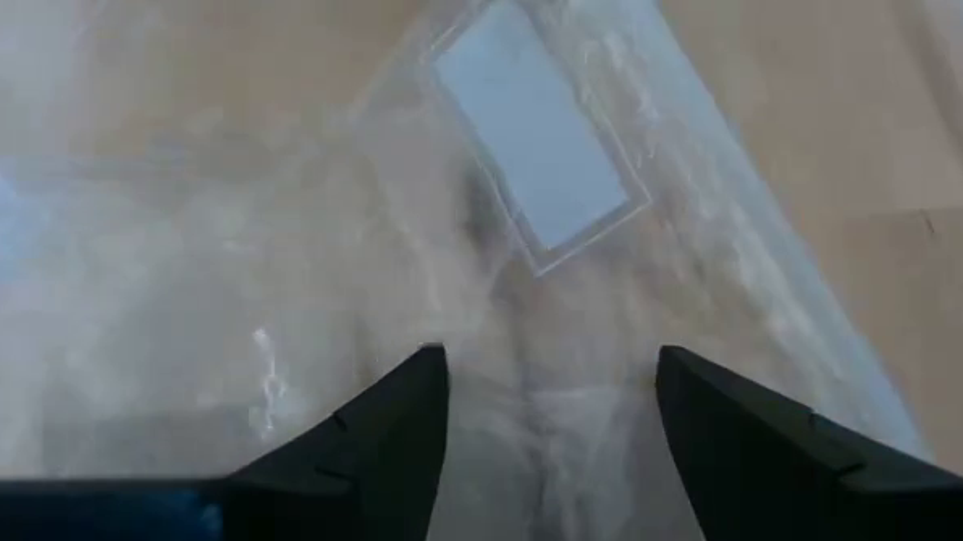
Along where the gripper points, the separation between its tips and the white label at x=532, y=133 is 43 millimetres.
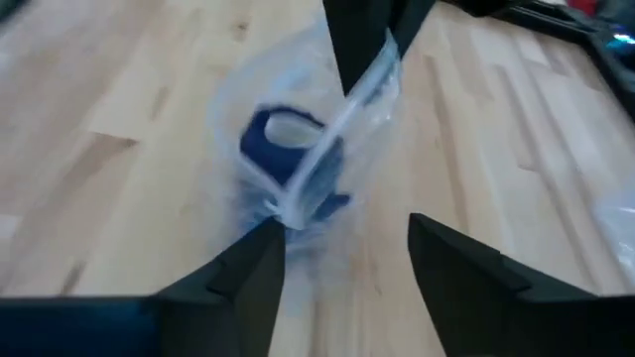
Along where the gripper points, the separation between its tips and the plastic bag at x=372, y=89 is 32 millimetres.
